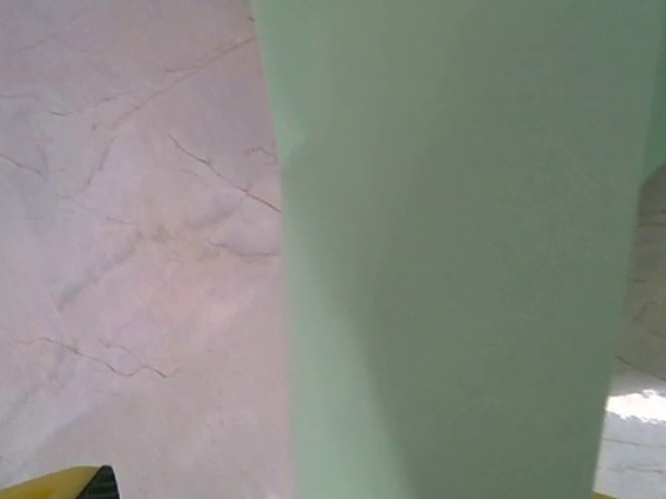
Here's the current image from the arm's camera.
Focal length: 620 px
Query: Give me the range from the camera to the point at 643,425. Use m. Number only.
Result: 0.117
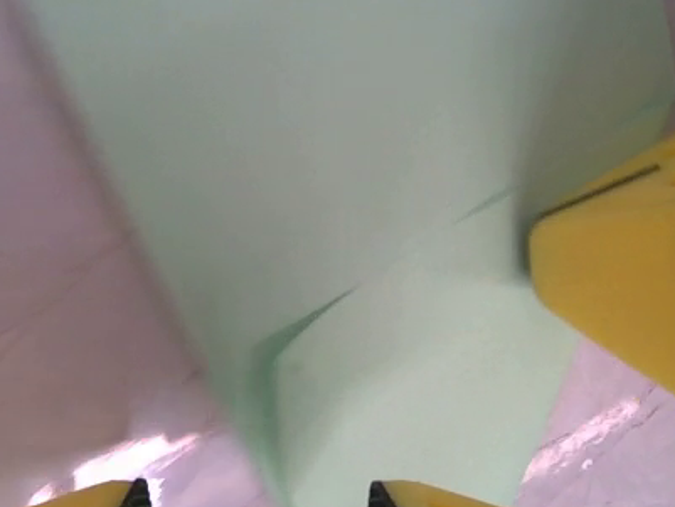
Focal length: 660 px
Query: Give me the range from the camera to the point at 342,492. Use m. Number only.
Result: 0.122
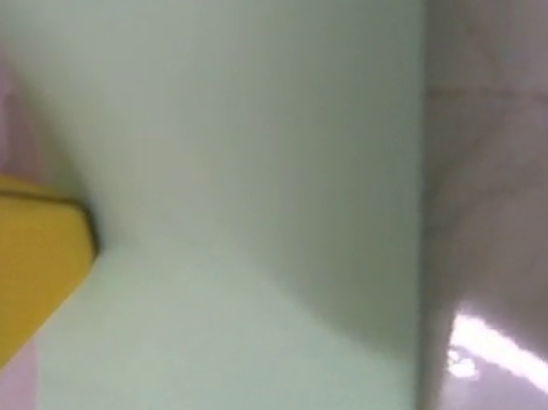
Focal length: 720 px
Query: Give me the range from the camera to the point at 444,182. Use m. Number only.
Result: 0.107
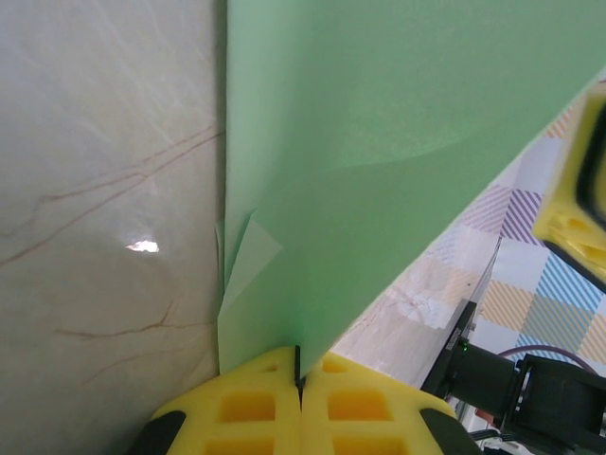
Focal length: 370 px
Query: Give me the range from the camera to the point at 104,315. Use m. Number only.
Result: 0.051
